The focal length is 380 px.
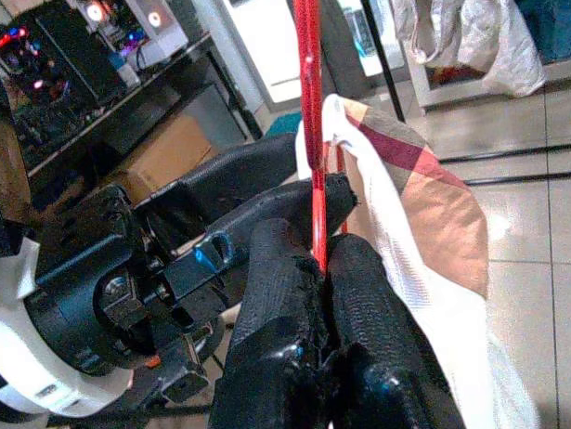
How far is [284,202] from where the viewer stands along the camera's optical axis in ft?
0.368

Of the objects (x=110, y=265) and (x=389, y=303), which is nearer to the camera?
(x=389, y=303)

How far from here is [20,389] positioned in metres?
0.118

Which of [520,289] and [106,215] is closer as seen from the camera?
[106,215]

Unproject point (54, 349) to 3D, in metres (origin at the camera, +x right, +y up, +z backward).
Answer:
(-0.072, -0.042, -0.117)

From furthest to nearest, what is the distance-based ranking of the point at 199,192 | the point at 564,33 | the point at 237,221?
the point at 564,33 > the point at 199,192 > the point at 237,221

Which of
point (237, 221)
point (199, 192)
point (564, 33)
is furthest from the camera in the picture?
point (564, 33)

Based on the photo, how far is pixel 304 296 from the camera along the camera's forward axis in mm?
65

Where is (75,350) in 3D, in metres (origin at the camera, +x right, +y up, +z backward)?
(-0.067, -0.043, -0.119)

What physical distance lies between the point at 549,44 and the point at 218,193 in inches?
35.37

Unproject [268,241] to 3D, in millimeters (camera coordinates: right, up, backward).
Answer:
(-4, -6, -85)

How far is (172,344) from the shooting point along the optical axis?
5.06 inches

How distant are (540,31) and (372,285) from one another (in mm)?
964

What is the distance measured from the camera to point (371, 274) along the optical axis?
7.3cm

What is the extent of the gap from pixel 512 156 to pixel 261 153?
117.0 cm

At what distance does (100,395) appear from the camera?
0.441 ft

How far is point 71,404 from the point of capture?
127 millimetres

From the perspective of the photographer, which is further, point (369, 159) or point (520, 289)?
point (520, 289)

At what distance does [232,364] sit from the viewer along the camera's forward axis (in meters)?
0.061

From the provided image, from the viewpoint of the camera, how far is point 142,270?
122mm

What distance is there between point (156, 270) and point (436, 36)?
3.095 ft

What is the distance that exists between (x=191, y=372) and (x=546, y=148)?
4.053ft

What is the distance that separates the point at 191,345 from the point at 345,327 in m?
0.087
